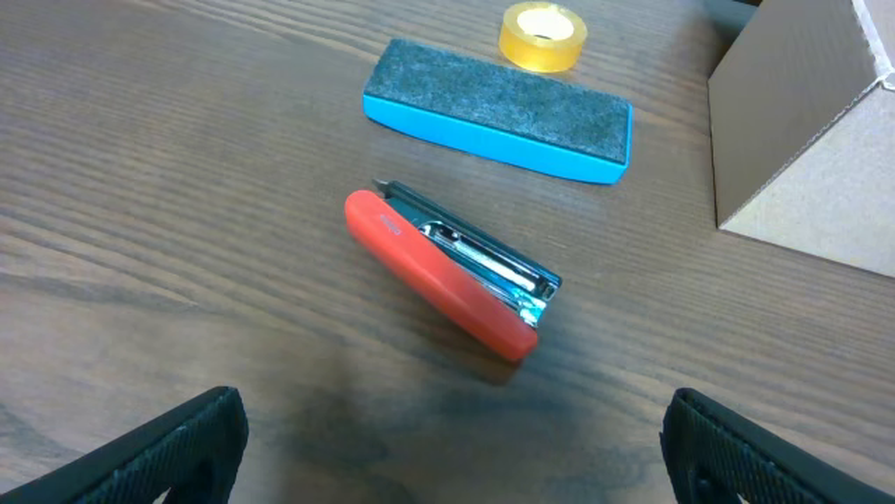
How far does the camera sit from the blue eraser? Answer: 23.9 cm
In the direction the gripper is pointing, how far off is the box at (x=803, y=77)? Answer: 15.1 cm
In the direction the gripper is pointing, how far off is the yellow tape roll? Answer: 26.6 cm
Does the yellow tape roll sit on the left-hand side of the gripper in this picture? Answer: No
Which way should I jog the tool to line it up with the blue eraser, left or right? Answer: Right
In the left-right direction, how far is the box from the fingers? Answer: Right 16.3 cm
